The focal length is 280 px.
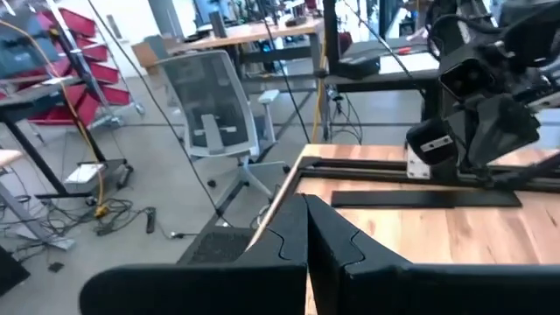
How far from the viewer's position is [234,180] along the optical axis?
89.06 inches

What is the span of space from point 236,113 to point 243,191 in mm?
730

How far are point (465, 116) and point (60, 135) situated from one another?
4.785m

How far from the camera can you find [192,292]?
0.116 feet

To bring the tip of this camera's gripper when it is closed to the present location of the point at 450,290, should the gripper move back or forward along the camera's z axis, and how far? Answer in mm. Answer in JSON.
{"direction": "back", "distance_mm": 74}

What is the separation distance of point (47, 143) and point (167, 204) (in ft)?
8.634

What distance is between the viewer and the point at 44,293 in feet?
5.657

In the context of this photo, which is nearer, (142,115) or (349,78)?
(349,78)

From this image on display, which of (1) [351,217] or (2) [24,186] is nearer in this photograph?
(1) [351,217]

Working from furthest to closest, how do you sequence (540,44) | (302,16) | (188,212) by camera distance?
(302,16) > (188,212) > (540,44)

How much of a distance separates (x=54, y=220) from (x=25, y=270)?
0.522 metres

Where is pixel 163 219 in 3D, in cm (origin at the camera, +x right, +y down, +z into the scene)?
(-89.3, 44.1, 211.9)

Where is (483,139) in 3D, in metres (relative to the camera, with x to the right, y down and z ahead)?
(0.225, -0.023, 0.314)

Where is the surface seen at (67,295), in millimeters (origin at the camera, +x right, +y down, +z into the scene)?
(-1284, 808, 1679)

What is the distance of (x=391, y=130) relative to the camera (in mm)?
2509

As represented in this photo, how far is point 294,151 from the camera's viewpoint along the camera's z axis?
8.144 feet

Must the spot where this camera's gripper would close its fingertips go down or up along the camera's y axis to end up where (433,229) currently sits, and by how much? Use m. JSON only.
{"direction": "down", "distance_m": 0.124}

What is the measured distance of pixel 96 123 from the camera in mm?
3651

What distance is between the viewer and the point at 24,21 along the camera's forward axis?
218.9 centimetres

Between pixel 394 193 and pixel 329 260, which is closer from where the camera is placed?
pixel 329 260

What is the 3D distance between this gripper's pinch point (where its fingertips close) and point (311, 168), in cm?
71.2

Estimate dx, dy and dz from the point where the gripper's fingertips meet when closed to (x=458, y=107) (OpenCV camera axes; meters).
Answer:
(0.197, -0.082, 0.221)

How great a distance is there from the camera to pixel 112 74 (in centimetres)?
372.5

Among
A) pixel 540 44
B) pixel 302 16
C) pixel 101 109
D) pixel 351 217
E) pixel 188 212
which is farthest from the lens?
pixel 101 109

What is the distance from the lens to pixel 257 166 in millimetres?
2222

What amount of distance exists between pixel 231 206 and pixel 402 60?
150.1 cm

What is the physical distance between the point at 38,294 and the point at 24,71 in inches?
64.39
